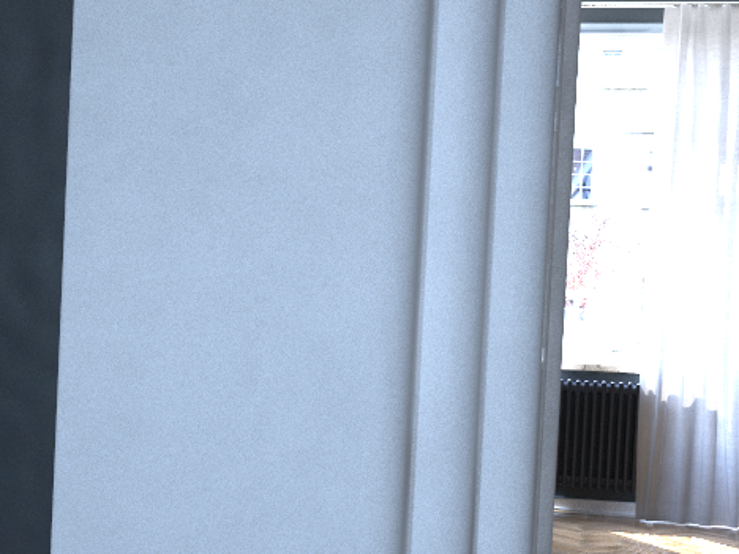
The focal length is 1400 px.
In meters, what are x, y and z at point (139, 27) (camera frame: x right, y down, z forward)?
(-0.05, -0.05, 0.31)

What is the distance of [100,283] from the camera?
0.31m

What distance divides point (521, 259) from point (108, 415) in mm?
100

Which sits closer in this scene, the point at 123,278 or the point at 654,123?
the point at 123,278

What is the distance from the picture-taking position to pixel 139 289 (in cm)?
31

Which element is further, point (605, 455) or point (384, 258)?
point (605, 455)

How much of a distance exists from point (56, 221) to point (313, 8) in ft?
0.28

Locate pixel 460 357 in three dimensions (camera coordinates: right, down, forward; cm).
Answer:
(2, 2, 31)

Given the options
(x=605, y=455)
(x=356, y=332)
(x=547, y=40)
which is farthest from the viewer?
(x=605, y=455)

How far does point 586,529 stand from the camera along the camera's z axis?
7.13 m

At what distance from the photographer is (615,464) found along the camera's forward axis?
769 centimetres

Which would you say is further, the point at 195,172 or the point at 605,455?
the point at 605,455

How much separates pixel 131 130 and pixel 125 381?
0.06 m

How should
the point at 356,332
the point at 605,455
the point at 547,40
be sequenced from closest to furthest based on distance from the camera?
1. the point at 356,332
2. the point at 547,40
3. the point at 605,455

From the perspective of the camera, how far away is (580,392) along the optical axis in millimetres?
7780

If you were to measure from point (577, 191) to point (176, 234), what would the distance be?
7.96 m

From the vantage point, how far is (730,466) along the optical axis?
7.52 metres

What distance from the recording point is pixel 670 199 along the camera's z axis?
7.66m

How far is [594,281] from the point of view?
8119 millimetres

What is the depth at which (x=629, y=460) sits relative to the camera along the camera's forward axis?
25.7 ft

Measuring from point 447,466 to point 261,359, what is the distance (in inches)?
1.9

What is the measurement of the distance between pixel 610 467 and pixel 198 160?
7.58 meters

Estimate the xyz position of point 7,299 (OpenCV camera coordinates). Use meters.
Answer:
(-0.09, 0.01, 0.34)
